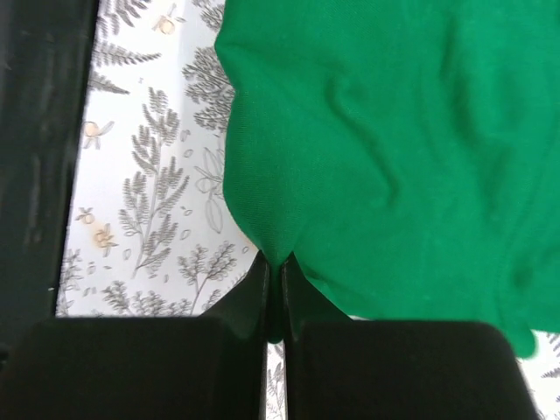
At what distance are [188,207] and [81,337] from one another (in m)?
0.17

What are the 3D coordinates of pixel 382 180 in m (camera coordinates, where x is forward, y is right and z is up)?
(0.187, 0.056, 0.018)

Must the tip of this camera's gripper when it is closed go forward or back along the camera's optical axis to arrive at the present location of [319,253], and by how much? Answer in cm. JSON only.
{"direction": "forward", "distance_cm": 3.8}

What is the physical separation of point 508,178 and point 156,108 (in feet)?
0.66

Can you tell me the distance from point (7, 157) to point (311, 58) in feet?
0.60

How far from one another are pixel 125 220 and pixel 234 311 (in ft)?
0.48

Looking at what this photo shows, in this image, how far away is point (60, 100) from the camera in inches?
7.69

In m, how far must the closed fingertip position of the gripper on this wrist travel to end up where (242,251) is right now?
0.06

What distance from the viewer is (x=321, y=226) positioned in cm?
18.4

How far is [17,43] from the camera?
192 millimetres

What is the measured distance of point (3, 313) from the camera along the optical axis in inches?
8.11

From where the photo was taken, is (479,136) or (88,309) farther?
(88,309)

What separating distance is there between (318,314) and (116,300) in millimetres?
168

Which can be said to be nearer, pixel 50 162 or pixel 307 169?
pixel 307 169

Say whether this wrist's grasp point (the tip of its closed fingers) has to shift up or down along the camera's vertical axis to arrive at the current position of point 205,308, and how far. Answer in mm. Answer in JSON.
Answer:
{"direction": "down", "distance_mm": 38}

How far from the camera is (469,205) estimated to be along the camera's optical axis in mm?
194

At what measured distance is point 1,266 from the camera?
203 mm

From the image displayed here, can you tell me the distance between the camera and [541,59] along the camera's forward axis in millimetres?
183

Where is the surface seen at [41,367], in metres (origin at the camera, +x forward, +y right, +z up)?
(0.031, -0.022, -0.014)

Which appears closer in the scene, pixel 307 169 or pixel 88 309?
pixel 307 169

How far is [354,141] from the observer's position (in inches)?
7.16

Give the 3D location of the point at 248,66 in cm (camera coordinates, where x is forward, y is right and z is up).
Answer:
(16.0, -1.5, 6.9)

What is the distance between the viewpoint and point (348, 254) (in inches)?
7.48

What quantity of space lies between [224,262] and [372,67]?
137 mm

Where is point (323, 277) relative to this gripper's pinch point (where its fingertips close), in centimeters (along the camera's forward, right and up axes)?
(4.2, 2.5, -1.6)
